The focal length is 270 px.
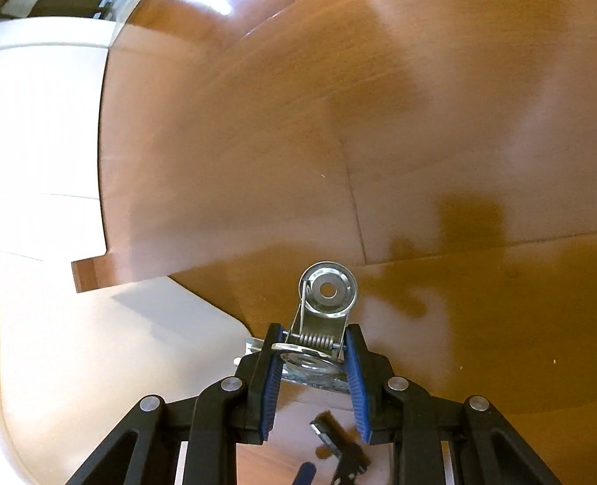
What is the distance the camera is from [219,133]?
0.818 feet

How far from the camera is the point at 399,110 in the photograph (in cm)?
14.8

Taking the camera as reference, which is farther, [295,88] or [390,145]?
[295,88]

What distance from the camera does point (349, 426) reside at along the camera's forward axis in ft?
0.614

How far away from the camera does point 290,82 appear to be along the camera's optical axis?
19.5 cm

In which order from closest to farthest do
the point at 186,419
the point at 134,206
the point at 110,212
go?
the point at 186,419, the point at 134,206, the point at 110,212

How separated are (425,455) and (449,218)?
0.129 metres

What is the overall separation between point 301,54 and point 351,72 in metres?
0.054

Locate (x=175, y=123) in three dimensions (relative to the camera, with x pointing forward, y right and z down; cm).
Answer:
(30.4, -16.0, -15.6)

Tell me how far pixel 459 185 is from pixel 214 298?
0.812ft

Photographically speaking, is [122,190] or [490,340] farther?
[122,190]

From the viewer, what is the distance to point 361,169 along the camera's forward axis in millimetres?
168

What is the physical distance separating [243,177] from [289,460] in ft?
1.015

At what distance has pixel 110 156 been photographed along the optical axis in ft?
1.647

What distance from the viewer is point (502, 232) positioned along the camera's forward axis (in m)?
0.119

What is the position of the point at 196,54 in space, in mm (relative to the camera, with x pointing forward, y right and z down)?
(276, -136, -249)

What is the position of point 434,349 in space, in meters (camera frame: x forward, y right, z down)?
(0.146, 0.086, 0.066)

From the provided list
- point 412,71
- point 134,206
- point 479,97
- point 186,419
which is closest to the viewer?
point 186,419

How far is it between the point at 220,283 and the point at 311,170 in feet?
0.486

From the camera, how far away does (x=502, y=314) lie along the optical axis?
0.394ft

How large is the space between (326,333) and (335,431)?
156 mm

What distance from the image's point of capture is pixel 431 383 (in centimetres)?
14.7
